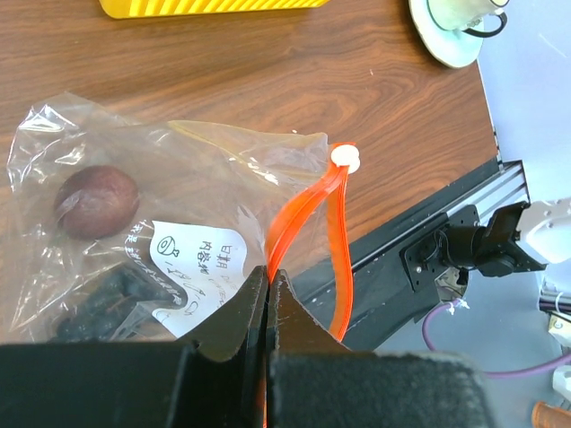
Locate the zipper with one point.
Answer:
(307,209)

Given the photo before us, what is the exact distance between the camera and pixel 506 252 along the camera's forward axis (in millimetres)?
436

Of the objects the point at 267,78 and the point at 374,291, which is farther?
the point at 374,291

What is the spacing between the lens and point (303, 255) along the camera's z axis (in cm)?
42.6

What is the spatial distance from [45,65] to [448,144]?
556mm

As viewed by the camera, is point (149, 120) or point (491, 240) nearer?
point (149, 120)

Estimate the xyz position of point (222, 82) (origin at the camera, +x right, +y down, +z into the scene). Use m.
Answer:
(-0.068, -0.141, 0.375)

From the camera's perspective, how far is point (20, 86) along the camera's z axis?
28.5 cm

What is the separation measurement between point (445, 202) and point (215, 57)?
0.424m

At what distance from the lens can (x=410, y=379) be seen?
34 mm

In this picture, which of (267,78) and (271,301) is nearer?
(271,301)

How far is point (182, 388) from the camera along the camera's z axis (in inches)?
1.32

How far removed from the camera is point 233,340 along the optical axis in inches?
3.03

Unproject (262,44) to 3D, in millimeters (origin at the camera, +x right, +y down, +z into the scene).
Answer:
(-26, -195, 401)

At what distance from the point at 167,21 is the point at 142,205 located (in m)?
0.185

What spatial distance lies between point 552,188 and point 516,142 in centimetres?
11.3

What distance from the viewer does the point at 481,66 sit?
664 mm

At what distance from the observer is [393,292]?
49.6 cm
